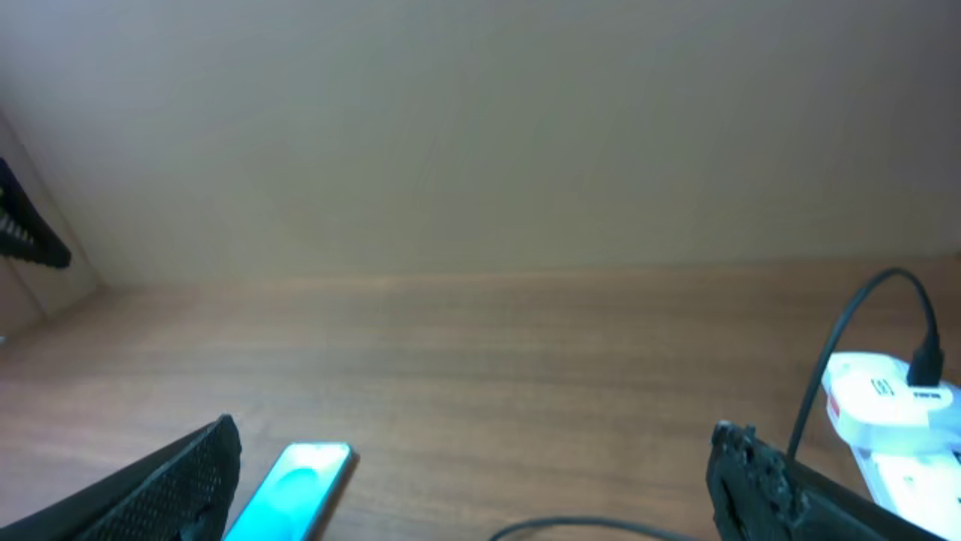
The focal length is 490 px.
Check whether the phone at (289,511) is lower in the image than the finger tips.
Yes.
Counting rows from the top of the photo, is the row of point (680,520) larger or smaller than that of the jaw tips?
Larger.
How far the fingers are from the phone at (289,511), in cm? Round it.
35 cm.
